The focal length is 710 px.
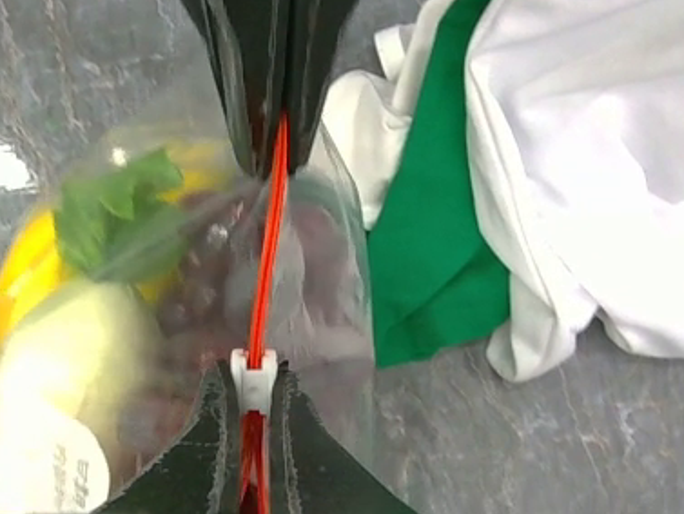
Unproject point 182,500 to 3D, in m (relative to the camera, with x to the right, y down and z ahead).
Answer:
(-0.019, 0.029, 0.081)

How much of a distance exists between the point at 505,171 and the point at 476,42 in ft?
0.203

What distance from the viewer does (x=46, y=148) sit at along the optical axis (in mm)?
355

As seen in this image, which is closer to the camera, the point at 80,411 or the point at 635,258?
the point at 80,411

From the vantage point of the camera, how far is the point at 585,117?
345 mm

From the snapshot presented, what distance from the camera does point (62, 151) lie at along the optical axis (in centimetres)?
35.7

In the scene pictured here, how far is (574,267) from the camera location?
1.308 ft

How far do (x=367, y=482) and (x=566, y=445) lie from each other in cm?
38.0

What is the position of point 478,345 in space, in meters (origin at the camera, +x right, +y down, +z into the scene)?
(0.079, 0.052, 0.424)

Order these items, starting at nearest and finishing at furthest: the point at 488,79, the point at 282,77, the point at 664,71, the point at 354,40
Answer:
the point at 282,77 < the point at 664,71 < the point at 488,79 < the point at 354,40

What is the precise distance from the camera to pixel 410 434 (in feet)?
1.320

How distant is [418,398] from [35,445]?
0.860 feet

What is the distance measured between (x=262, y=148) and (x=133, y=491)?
78 millimetres

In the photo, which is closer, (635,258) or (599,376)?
(635,258)

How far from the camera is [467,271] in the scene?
1.294ft

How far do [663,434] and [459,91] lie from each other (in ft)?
0.853

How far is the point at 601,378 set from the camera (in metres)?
0.449

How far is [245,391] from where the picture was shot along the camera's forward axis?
0.431 ft

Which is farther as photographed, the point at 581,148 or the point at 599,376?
the point at 599,376

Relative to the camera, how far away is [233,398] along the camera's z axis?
124mm

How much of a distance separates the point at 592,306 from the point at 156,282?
0.294 metres

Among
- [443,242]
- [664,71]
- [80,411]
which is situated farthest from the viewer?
[443,242]

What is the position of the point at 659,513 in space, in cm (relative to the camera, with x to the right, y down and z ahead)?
(19.6, 15.9, 45.2)
